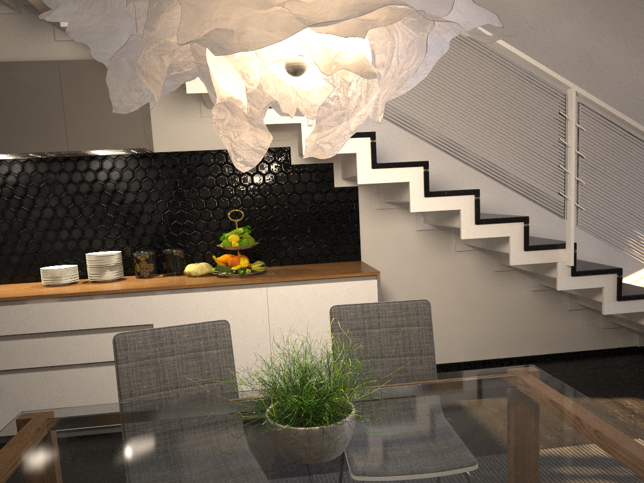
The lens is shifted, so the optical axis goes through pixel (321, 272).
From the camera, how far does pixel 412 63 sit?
125cm

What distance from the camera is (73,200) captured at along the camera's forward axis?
3720 millimetres

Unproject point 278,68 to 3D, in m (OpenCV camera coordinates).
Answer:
(-0.11, -0.52, 1.43)

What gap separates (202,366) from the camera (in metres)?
2.11

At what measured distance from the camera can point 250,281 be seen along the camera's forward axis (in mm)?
3343

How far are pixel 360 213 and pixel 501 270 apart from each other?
1.16 m

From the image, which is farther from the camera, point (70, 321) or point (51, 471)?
point (70, 321)

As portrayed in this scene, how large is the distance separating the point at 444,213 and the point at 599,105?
105 cm

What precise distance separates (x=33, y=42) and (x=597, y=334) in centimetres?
453

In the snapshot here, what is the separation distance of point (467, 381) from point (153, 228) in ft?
8.53

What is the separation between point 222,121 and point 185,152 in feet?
8.12

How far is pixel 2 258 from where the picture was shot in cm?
371

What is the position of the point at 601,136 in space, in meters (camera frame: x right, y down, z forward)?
(1.58, -0.76, 3.15)

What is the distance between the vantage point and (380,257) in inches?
160

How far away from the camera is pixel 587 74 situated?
4065 millimetres

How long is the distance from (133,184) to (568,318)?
336 cm

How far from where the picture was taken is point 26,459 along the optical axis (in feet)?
4.91

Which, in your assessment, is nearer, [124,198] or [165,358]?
[165,358]

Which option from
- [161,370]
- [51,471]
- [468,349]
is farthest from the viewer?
[468,349]

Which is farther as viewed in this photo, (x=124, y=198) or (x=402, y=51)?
(x=124, y=198)

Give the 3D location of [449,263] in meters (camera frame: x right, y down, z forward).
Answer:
(0.95, -0.07, 4.13)

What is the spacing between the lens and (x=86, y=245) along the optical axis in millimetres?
3771

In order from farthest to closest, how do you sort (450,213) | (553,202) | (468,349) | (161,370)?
(468,349)
(450,213)
(553,202)
(161,370)
